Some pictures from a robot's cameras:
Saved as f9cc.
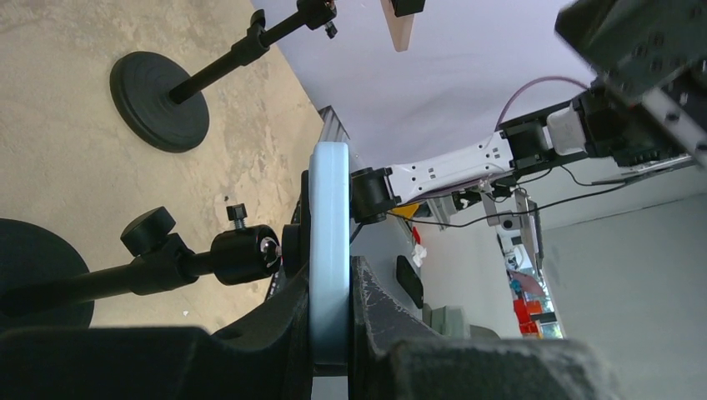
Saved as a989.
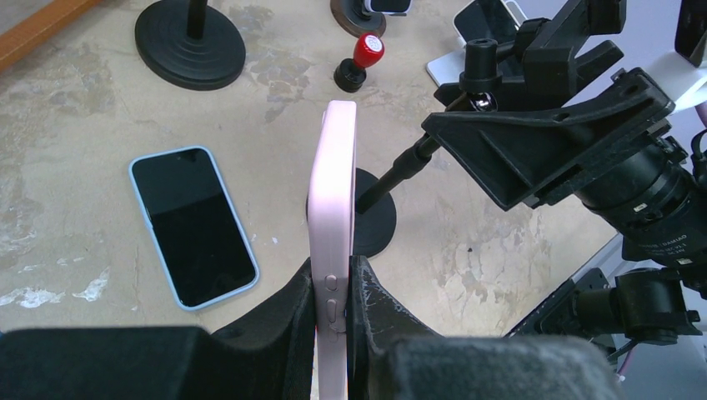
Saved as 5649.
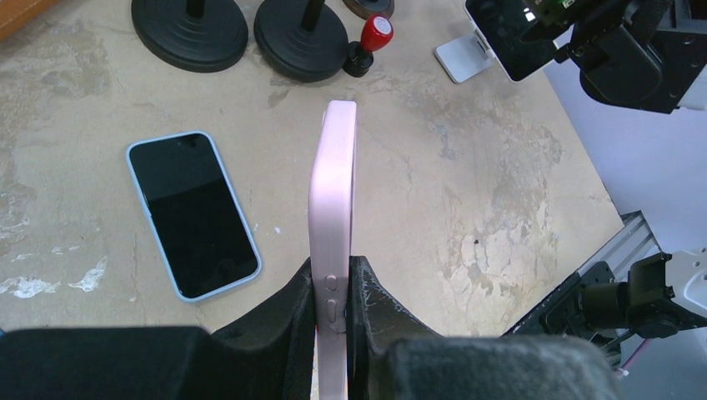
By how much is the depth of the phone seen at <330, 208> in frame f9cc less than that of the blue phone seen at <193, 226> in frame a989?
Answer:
21.6 centimetres
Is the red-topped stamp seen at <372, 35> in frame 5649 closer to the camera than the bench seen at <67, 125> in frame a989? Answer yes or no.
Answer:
no
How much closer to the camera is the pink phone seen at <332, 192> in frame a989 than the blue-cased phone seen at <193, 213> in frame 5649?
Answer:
22.1 centimetres
